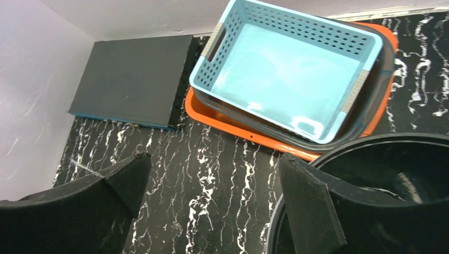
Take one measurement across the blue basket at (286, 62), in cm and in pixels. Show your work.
Physical span ~ 29.7 cm
Edge pixels: (214, 30), (357, 93)
Span in the image = sqrt((357 - 214)**2 + (93 - 30)**2) = 156 px
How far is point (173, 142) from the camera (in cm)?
65.4
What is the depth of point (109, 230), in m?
0.097
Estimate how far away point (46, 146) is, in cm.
79.0
